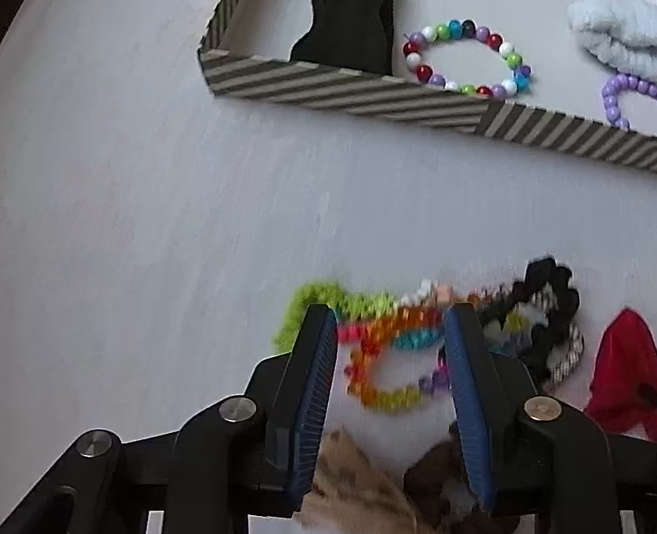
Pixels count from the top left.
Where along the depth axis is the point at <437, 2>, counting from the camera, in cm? Roughly 27.1 centimetres.
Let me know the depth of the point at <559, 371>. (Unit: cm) I'd say 20.2 centimetres.
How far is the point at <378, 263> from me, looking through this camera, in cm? I'd say 22.2 centimetres.
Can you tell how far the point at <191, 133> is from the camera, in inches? It's 9.4 inches away.
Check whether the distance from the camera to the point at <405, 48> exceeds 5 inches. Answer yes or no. yes
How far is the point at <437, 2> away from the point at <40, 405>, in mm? I'd say 327 millimetres.
